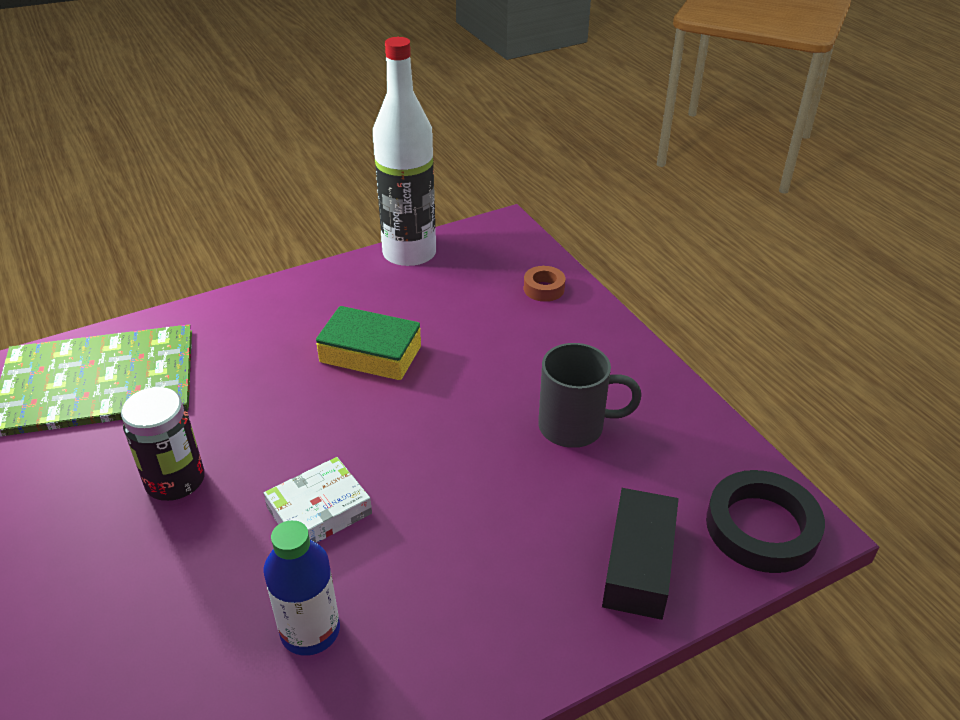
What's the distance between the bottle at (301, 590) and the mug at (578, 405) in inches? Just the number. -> 14.1
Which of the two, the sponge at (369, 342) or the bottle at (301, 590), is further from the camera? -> sponge
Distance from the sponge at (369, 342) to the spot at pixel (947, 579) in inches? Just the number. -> 49.4
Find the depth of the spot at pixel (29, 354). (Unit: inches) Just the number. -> 43.5
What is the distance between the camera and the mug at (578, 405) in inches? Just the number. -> 38.0
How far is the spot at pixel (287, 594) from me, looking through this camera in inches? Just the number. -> 29.7
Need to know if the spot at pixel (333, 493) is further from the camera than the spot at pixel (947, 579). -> No
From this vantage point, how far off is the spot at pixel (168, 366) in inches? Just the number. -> 42.9
